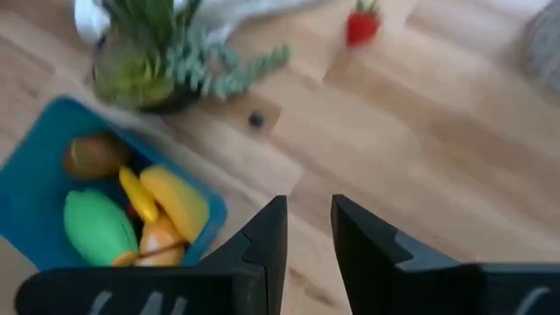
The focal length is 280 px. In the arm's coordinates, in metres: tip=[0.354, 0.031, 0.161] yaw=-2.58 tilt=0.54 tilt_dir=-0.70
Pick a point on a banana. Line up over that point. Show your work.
Banana: pixel (175, 201)
Spot straight below the gripper: (329, 203)
Error right in the picture: about -0.137 m
Error up in the picture: about 0.001 m
Picture right, in the arm's axes = (cos(yaw), sin(yaw)) = (cos(-2.58), sin(-2.58)) = (-0.846, -0.533)
Picture up, in the arm's axes = (-sin(yaw), cos(yaw)) = (0.533, -0.846)
Move = error right * picture right + error up * picture up = -0.137 * (-0.846, -0.533) + 0.001 * (0.533, -0.846) = (0.116, 0.072) m
Target = tip + move = (0.354, 0.031) + (0.116, 0.072) = (0.470, 0.103) m
Length of the move = sqrt(0.116^2 + 0.072^2) = 0.137 m
Lined up to begin with (within 0.02 m)? 0.137 >= 0.02, so no
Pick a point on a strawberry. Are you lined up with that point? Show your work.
Strawberry: pixel (361, 24)
Spot straight below the gripper: (329, 203)
Error right in the picture: about 0.035 m
Error up in the picture: about 0.170 m
Picture right, in the arm's axes = (cos(yaw), sin(yaw)) = (cos(-2.58), sin(-2.58)) = (-0.846, -0.533)
Picture up, in the arm's axes = (-sin(yaw), cos(yaw)) = (0.533, -0.846)
Move = error right * picture right + error up * picture up = 0.035 * (-0.846, -0.533) + 0.170 * (0.533, -0.846) = (0.061, -0.162) m
Target = tip + move = (0.354, 0.031) + (0.061, -0.162) = (0.415, -0.131) m
Length of the move = sqrt(0.061^2 + (-0.162)^2) = 0.173 m
Lined up (within 0.02 m)? 0.173 >= 0.02, so no
